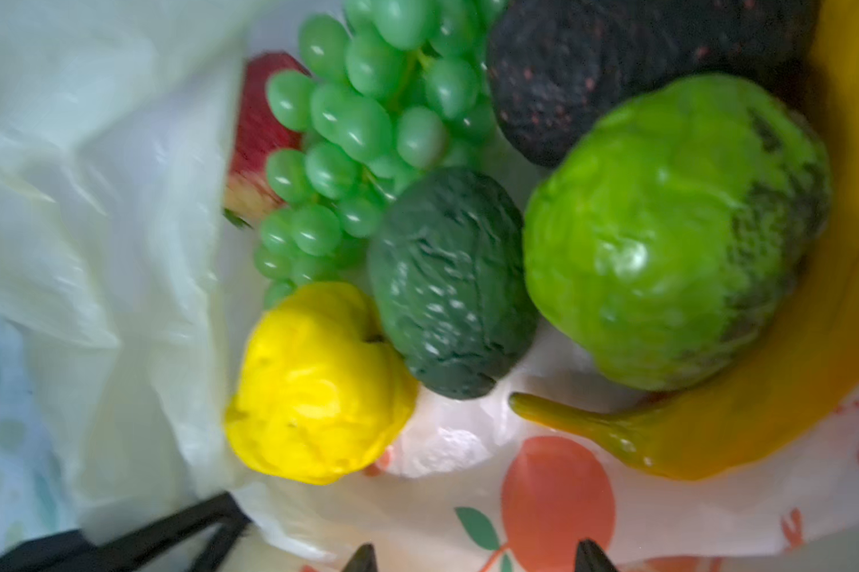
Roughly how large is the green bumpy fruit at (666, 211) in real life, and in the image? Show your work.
Physical size ≈ 5.3 cm
Edges: (586, 136), (774, 313)
Size in the image = √((774 − 586)² + (313 − 136)²) = 258 px
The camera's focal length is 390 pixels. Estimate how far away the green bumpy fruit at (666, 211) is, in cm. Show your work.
Depth = focal length × physical size / size in the image = 390 × 5.3 / 258 = 8.0 cm
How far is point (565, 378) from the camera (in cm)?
15.0
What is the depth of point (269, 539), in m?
0.17
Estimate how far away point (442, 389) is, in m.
0.13
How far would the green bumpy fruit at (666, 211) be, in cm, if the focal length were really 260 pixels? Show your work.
Depth = focal length × physical size / size in the image = 260 × 5.3 / 258 = 5.3 cm
